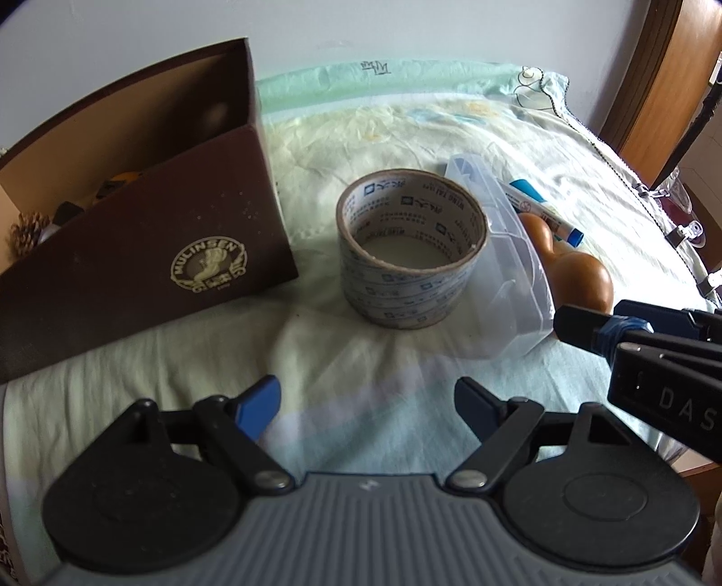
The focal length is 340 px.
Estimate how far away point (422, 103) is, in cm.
35.3
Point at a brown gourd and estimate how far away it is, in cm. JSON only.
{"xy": [577, 277], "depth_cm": 16.7}
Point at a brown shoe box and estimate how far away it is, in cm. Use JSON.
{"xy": [192, 236], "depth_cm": 14.1}
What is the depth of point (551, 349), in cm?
19.9
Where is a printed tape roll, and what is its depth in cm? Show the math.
Position in the image: (422, 206)
Edges: (407, 169), (420, 327)
Apparent span = sqrt((420 - 407)^2 + (327 - 169)^2) = 159 px
True span ≈ 9.8 cm
Depth = focal length * true span / apparent span = 340 * 9.8 / 159 = 21.0 cm
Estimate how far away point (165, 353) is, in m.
0.186
